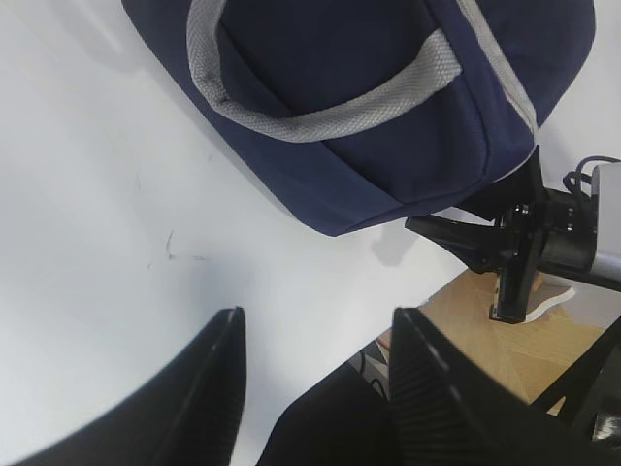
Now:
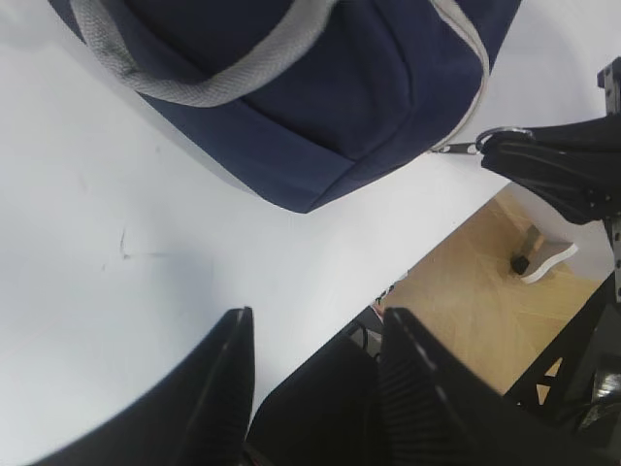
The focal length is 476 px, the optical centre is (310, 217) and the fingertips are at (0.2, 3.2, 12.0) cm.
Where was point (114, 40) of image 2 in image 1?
[215, 71]
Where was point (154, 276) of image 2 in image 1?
[193, 277]
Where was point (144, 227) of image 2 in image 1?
[190, 231]
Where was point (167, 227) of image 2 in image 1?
[211, 233]
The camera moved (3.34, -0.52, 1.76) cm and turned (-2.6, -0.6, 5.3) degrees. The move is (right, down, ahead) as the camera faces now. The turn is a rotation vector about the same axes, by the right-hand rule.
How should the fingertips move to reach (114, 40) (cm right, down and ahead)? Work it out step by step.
Match in image 1: (215, 71)
Lens distortion: small
With the camera's turn undone = (215, 71) rotated by (2.6, 0.6, -5.3) degrees = (205, 57)
Disparity in x = 205 - 114 = 91 px
Pixels from centre = 205 - 310 = -105 px
Depth = (focal length · move right - pixels from centre · move ahead) / disparity = (476 · 3.34 - (-105) · 1.76) / 91 = (1589.84 - (-184.8)) / 91 = 1774.64 / 91 = 19.5 cm
Right of the camera = (x - centre x) · depth / focal length = (114 - 310) · 19.5 / 476 = -8.0 cm
Down from the camera = (y - centre y) · depth / focal length = (40 - 217) · 19.5 / 476 = -7.3 cm
From the fingertips = (right, down, depth) - fingertips = (-8.0, -7.3, 19.5) - (0.2, 3.2, 12.0) = (-8.2, -10.5, 7.5) cm
Between the fingers? no
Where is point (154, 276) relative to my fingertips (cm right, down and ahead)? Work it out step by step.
Match in image 1: (193, 277)
Lens distortion: small
With the camera's turn undone = (193, 277) rotated by (2.6, 0.6, -5.3) degrees = (204, 265)
Disparity in x = 204 - 154 = 50 px
Pixels from centre = 204 - 310 = -106 px
Depth = (focal length · move right - pixels from centre · move ahead) / disparity = (476 · 3.34 - (-106) · 1.76) / 50 = (1589.84 - (-186.56)) / 50 = 1776.4 / 50 = 35.5 cm
Right of the camera = (x - centre x) · depth / focal length = (154 - 310) · 35.5 / 476 = -11.6 cm
Down from the camera = (y - centre y) · depth / focal length = (276 - 217) · 35.5 / 476 = 4.4 cm
From the fingertips = (right, down, depth) - fingertips = (-11.6, 4.4, 35.5) - (0.2, 3.2, 12.0) = (-11.8, 1.2, 23.5) cm
Between the fingers? no
